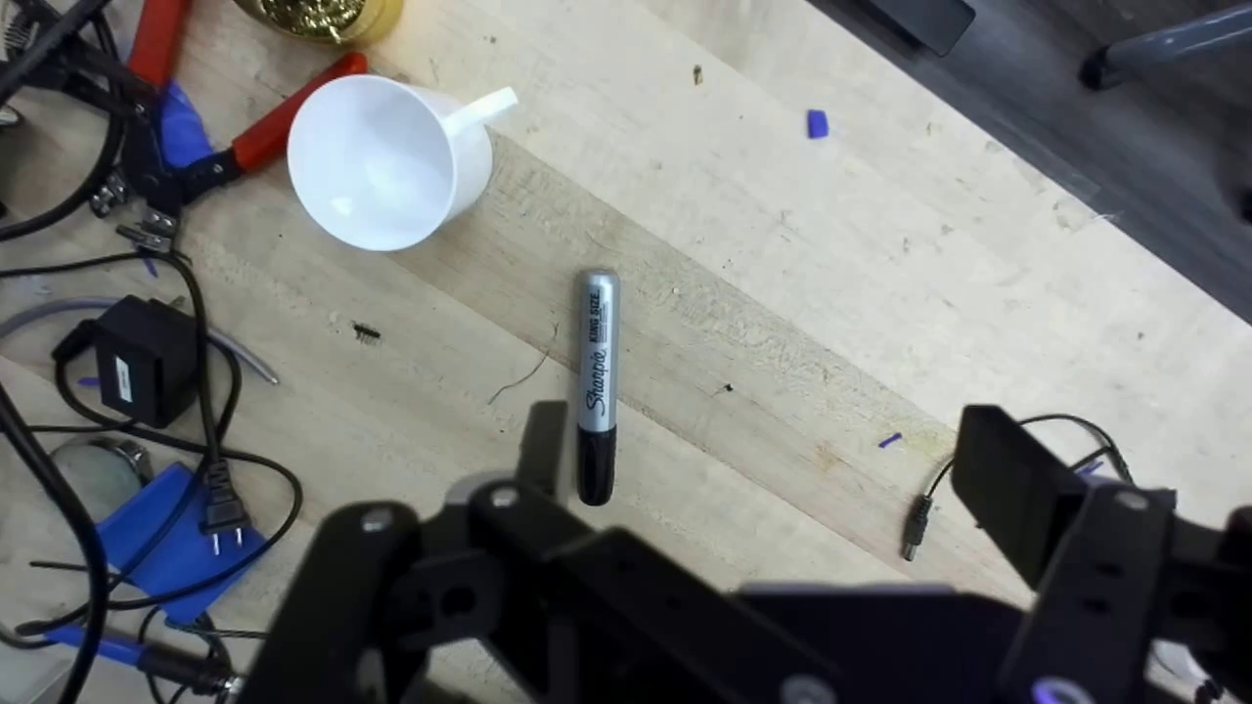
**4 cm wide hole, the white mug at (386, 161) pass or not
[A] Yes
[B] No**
B

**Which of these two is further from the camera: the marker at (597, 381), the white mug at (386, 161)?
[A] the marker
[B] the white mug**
A

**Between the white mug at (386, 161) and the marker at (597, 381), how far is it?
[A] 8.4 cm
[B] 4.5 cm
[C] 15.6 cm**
C

